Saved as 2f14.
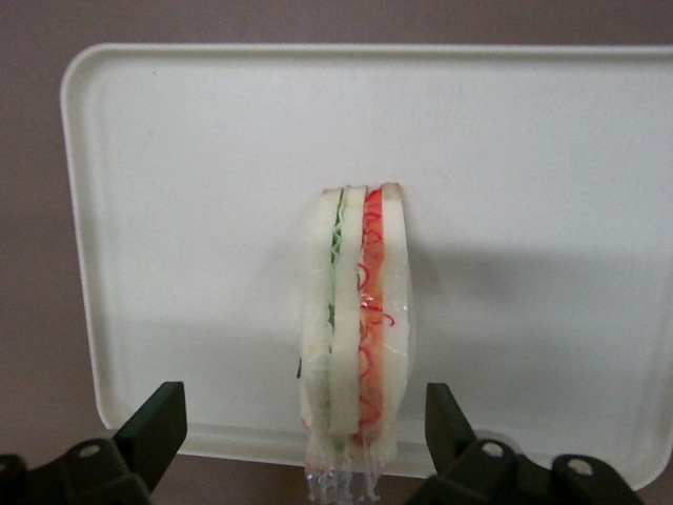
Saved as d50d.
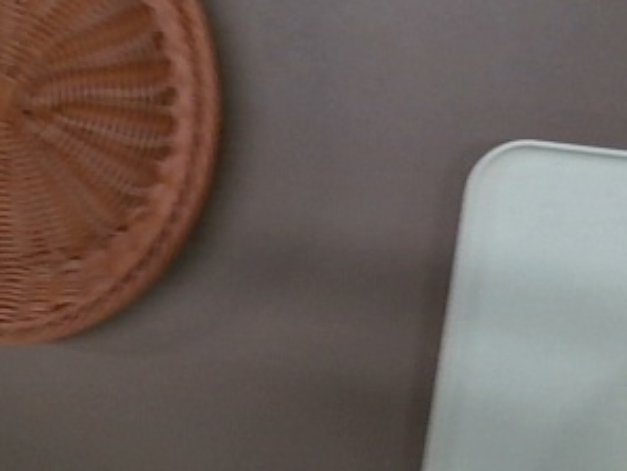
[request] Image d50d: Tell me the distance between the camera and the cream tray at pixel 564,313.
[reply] The camera is separated from the cream tray at pixel 564,313 by 19.8 inches.
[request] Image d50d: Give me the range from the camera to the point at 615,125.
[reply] Seen from the camera, the point at 615,125 lies at a depth of 19.0 inches.
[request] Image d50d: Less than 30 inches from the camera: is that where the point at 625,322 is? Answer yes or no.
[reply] yes
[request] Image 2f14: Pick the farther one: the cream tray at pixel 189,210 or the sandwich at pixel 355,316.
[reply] Of the two, the cream tray at pixel 189,210 and the sandwich at pixel 355,316, the farther is the cream tray.
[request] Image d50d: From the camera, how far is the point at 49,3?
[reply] The camera is separated from the point at 49,3 by 19.4 inches.
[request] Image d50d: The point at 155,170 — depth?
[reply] Seen from the camera, the point at 155,170 lies at a depth of 19.8 inches.
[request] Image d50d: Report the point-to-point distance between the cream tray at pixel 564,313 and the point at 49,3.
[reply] The distance separating the cream tray at pixel 564,313 and the point at 49,3 is roughly 14.3 inches.
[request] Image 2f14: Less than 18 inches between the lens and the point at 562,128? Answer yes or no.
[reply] yes
